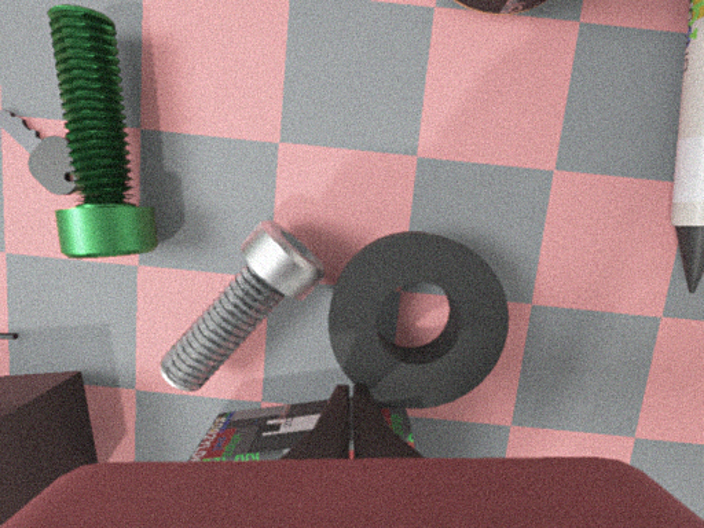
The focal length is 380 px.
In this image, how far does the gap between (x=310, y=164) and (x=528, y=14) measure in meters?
0.100

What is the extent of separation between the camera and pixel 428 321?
0.530ft

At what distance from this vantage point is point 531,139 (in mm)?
151

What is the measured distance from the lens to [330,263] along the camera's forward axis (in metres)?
0.158

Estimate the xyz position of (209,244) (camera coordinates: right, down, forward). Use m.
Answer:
(-0.059, -0.008, 0.158)

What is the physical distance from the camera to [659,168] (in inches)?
5.98

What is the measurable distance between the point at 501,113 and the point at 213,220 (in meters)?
0.123

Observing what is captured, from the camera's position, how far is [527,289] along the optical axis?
0.159 meters

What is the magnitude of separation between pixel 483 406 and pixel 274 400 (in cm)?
9.2

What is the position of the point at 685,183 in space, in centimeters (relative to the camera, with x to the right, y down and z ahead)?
(12.5, -3.0, 14.3)

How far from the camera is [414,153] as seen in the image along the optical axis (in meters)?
0.152

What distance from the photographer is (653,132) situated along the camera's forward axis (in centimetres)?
15.0

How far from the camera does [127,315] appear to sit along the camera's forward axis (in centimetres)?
16.2

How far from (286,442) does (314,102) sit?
5.08 inches
